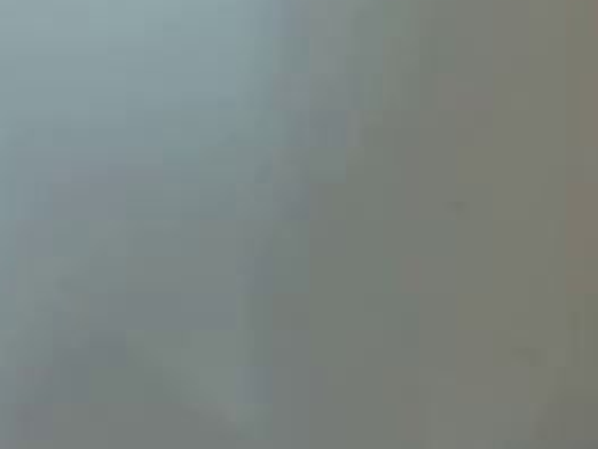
At what distance from the camera does the surface at column 40, row 227 appear (cm)?
=> The depth at the surface at column 40, row 227 is 10.8 centimetres.
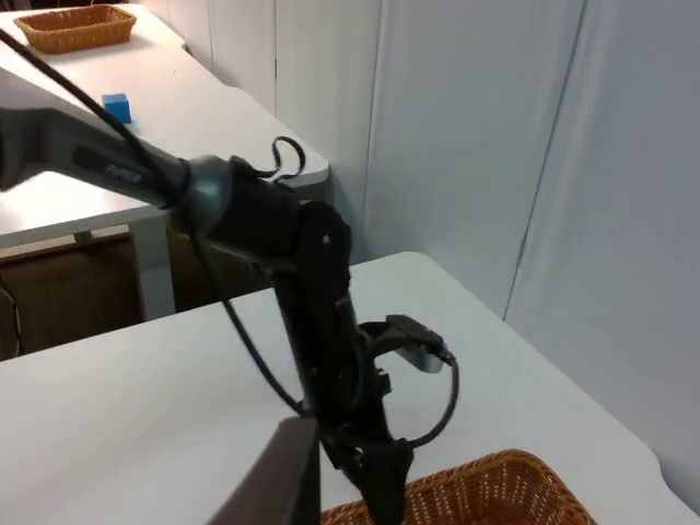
At what distance from the camera does the surface at column 156, row 456 appear (cm)?
=> The depth at the surface at column 156, row 456 is 73.9 centimetres.
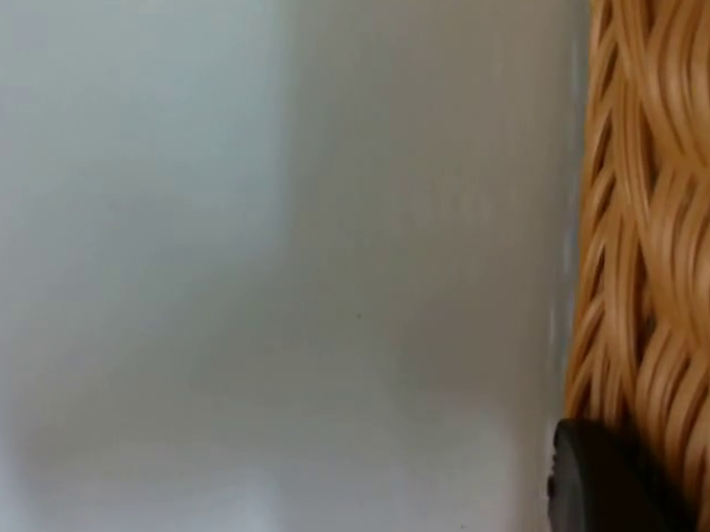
At what distance from the camera does the surface at column 122, row 232 appear (cm)?
=> The depth at the surface at column 122, row 232 is 10.4 centimetres.
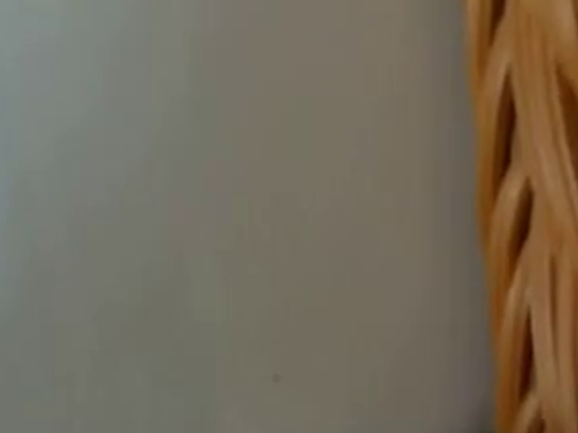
At what distance from the camera does the surface at column 433, row 15 appear (cm)?
=> The depth at the surface at column 433, row 15 is 12.4 centimetres.
